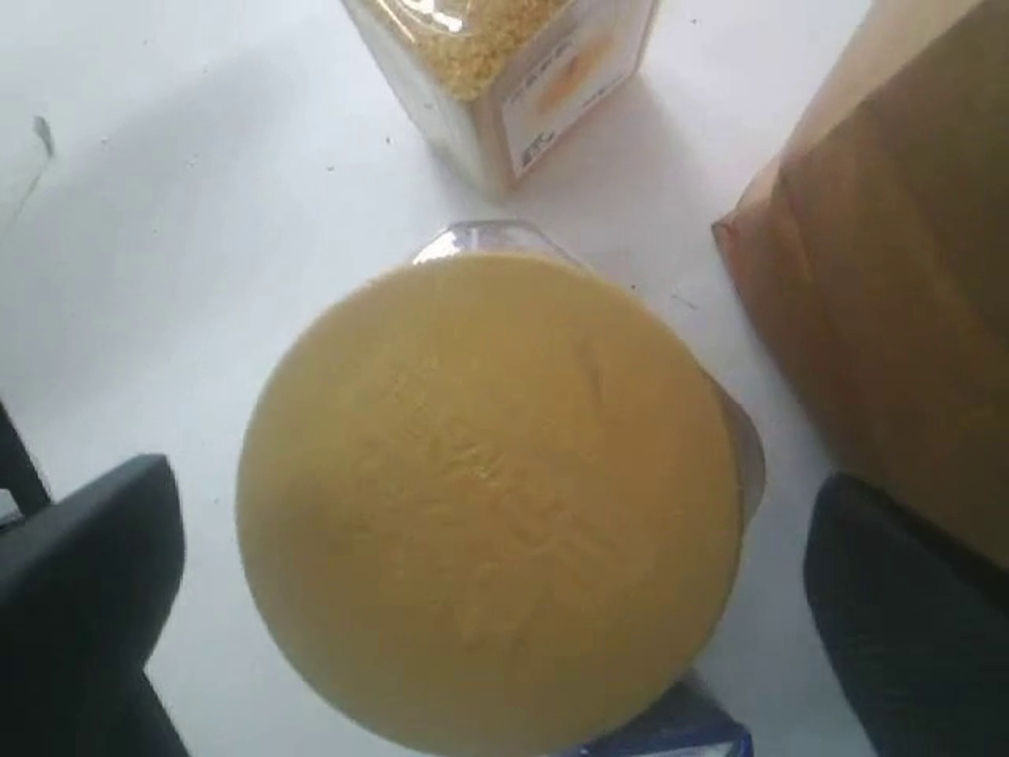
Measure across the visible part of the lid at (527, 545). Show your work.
Physical span ≈ 8.6 cm
Endpoints: (309, 327), (669, 687)
Apparent span = √((669 − 309)² + (687 − 327)²) = 509 px
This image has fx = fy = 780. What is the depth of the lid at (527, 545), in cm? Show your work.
Distance = focal length × physical span / apparent span = 780 × 8.6 / 509 = 13.2 cm
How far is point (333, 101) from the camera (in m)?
0.309
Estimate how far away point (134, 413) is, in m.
0.306
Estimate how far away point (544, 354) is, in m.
0.132
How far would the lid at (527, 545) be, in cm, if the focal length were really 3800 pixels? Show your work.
Distance = focal length × physical span / apparent span = 3800 × 8.6 / 509 = 64.2 cm
